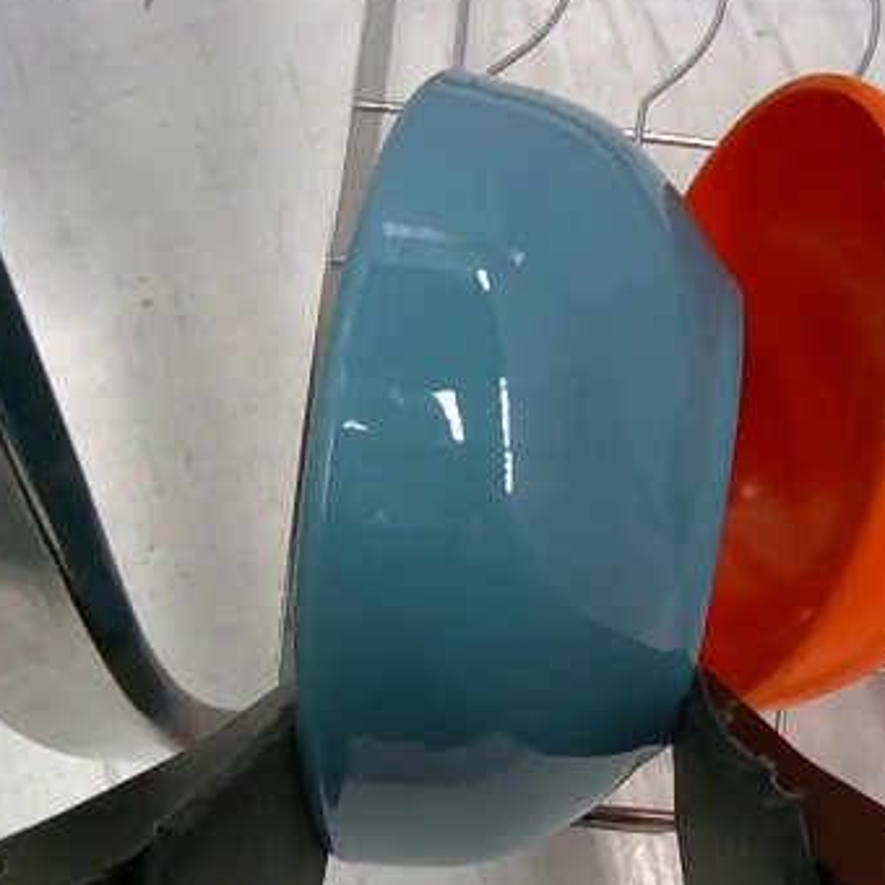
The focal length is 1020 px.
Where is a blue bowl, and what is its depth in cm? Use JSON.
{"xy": [524, 435], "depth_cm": 10.5}
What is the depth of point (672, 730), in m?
0.133
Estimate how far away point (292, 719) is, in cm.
12.1
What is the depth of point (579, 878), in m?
0.256
